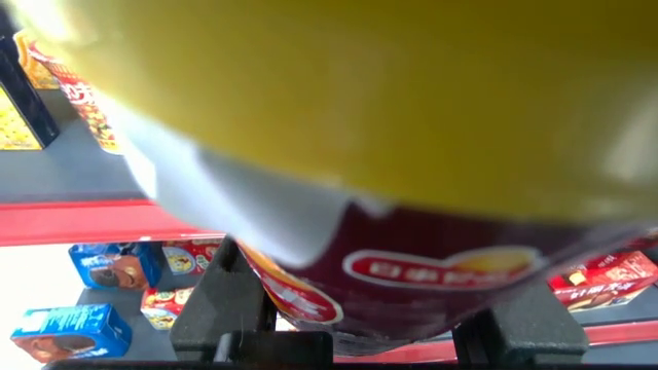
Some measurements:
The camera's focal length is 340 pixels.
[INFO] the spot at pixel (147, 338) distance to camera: 58.8 cm
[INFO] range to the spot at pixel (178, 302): 57.2 cm
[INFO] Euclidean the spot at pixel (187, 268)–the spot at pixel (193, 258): 3.6 cm
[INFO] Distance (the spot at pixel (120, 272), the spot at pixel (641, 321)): 107.1 cm
